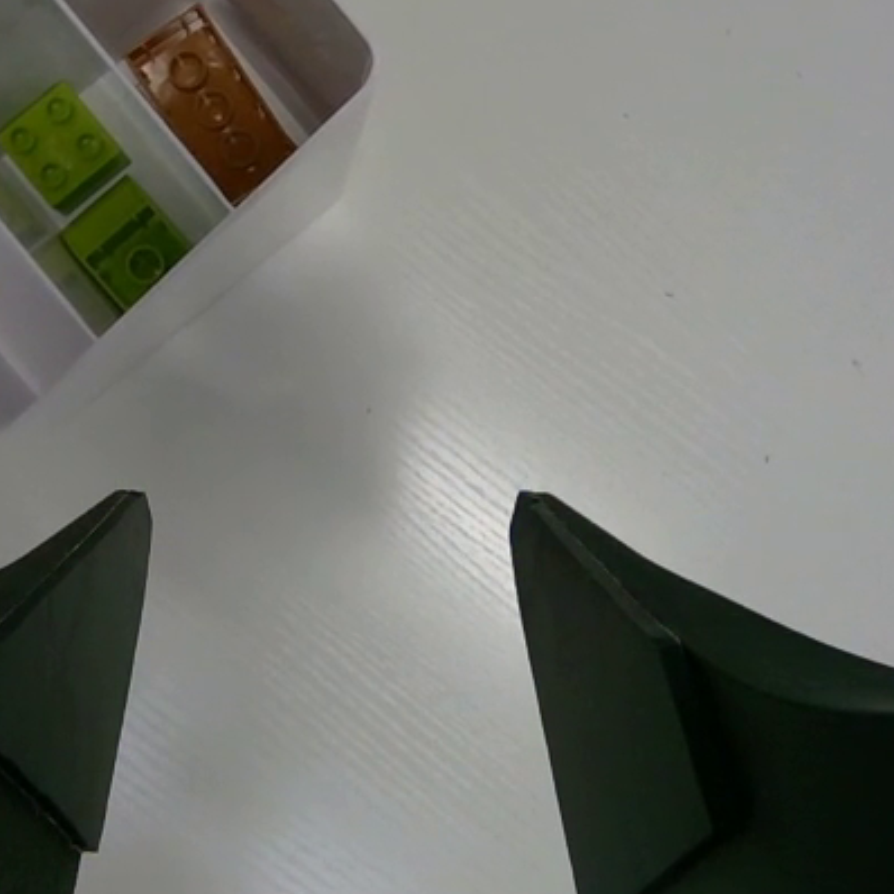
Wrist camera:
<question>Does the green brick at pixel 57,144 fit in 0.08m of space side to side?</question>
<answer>Yes</answer>
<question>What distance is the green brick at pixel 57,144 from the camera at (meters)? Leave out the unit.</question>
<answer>0.304</answer>
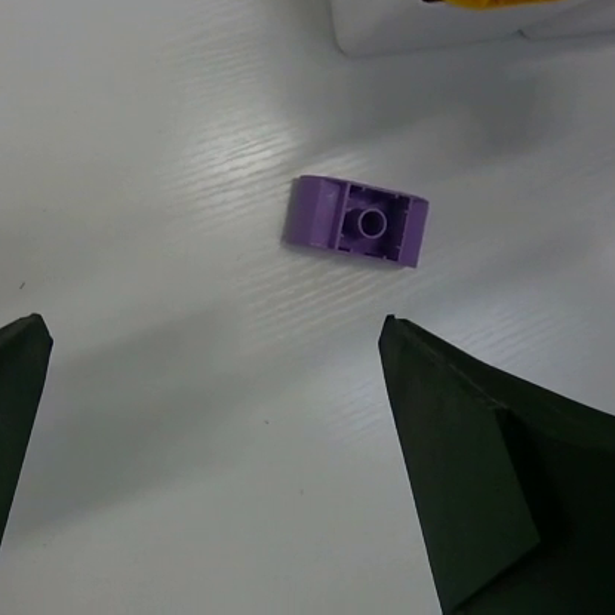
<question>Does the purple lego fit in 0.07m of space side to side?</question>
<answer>Yes</answer>
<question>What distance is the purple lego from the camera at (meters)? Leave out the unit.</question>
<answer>0.250</answer>
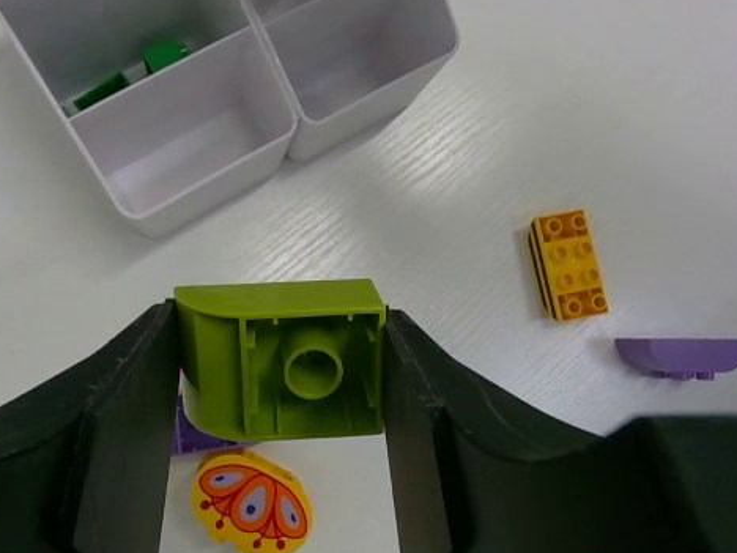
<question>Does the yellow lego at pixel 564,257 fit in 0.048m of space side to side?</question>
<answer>Yes</answer>
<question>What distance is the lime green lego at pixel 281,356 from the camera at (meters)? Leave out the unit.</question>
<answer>0.138</answer>
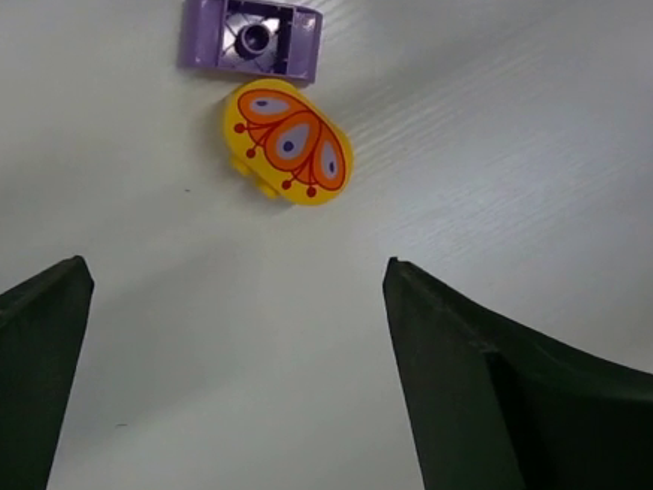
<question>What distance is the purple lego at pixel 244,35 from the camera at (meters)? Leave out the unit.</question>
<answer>0.253</answer>
